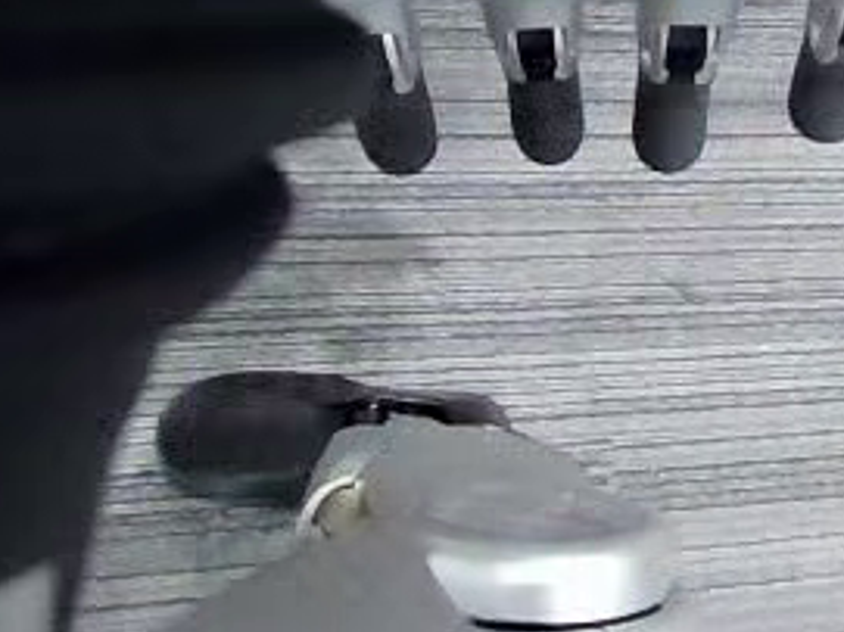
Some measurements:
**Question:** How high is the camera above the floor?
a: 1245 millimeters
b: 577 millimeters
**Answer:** b: 577 millimeters

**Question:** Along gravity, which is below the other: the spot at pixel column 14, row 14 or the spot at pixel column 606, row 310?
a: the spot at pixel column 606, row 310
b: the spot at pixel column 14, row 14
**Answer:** a: the spot at pixel column 606, row 310

